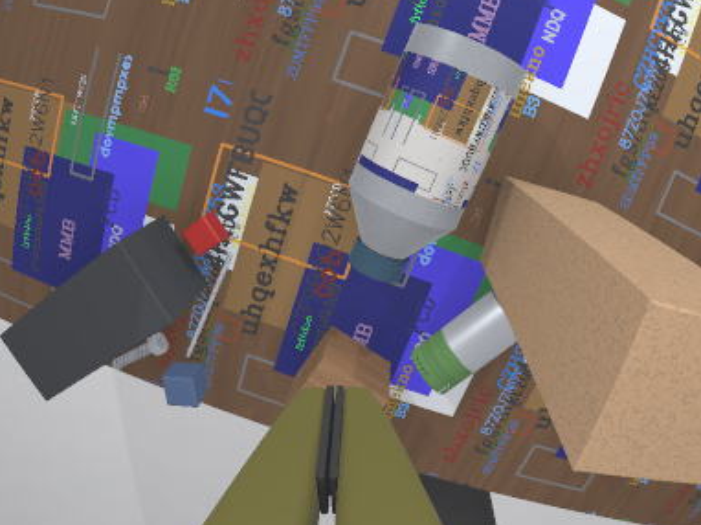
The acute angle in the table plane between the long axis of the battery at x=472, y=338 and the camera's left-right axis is 42 degrees.
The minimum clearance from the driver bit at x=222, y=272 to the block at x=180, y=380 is 5 mm.
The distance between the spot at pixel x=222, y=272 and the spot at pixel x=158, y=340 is 66 mm.
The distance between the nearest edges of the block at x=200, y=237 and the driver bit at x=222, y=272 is 9 mm.
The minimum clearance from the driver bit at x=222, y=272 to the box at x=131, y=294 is 4 mm.
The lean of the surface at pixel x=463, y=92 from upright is 86 degrees.
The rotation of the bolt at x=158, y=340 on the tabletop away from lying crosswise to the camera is 27 degrees.
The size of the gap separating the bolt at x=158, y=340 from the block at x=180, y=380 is 10 mm.
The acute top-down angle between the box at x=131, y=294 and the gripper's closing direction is 29 degrees.
